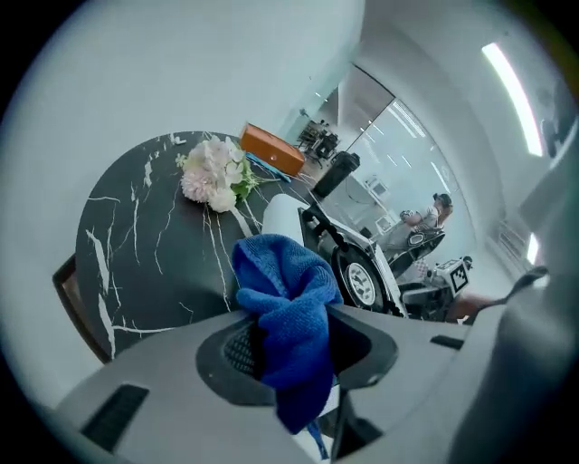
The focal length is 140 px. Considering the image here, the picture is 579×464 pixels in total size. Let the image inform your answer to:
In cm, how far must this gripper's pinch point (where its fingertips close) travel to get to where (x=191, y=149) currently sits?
41.8

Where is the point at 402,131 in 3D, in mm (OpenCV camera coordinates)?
(1887, -1762, 1623)

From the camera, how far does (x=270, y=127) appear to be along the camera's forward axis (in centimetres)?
139.1

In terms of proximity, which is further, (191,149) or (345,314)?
(191,149)

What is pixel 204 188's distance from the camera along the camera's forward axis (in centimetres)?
18.5

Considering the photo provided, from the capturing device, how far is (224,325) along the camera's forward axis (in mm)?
67

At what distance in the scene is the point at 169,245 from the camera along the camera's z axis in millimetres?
144

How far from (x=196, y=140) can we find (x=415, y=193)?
315.1 cm

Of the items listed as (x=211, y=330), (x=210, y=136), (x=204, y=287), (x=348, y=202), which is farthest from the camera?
(x=348, y=202)

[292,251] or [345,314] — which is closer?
[345,314]

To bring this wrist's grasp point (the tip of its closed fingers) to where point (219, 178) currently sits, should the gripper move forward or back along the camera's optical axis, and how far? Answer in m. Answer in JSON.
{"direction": "forward", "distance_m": 0.080}

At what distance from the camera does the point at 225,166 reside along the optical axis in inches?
7.34

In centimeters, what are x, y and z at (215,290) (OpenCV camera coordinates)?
(-9.5, 7.0, 15.2)

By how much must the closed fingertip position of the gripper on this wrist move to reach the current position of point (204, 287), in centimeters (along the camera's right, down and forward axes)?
(-11.5, 1.2, 3.6)

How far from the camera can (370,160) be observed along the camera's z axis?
208.5 cm

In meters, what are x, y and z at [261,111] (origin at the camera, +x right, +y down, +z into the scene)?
(-0.295, -1.189, 1.034)

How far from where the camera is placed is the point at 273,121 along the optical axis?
4.437 feet

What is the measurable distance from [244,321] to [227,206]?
0.19m

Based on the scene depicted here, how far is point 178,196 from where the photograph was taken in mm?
188

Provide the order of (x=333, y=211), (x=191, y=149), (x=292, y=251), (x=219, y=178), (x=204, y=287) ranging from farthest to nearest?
(x=333, y=211) → (x=191, y=149) → (x=219, y=178) → (x=204, y=287) → (x=292, y=251)

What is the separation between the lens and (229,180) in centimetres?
20.6

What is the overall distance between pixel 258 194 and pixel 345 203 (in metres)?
2.46

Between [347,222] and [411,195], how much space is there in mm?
2593

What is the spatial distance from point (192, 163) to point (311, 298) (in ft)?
0.81

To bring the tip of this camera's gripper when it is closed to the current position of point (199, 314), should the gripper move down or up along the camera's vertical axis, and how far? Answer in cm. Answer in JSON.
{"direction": "down", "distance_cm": 3.7}

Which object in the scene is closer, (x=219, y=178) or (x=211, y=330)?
(x=211, y=330)

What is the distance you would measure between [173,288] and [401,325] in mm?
208
